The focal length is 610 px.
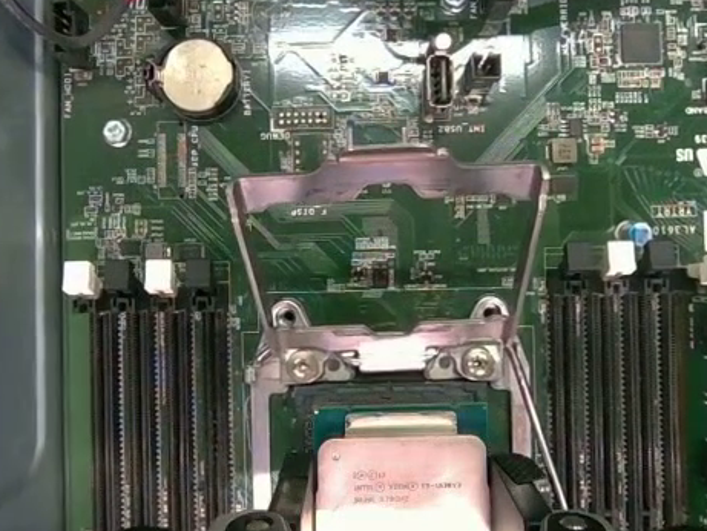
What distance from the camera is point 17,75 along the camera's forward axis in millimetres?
153

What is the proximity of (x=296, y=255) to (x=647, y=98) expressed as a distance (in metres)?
0.107

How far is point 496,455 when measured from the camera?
151mm

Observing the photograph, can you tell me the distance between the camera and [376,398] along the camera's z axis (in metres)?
0.161

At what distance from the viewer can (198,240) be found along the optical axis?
16.9cm

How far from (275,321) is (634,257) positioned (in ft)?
0.309

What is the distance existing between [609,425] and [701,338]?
0.110 feet

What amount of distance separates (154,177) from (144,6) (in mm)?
48

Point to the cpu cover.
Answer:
(295,192)

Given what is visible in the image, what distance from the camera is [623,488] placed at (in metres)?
0.164

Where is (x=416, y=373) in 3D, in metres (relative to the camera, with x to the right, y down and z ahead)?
(0.017, 0.029, 0.164)

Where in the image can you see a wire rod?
(534, 408)

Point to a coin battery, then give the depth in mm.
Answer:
(198,75), 162 mm

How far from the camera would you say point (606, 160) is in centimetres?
16.6

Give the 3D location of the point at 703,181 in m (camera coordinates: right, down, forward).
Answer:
(0.097, -0.023, 0.165)

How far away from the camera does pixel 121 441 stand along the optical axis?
16.9cm

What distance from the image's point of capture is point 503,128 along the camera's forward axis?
166mm
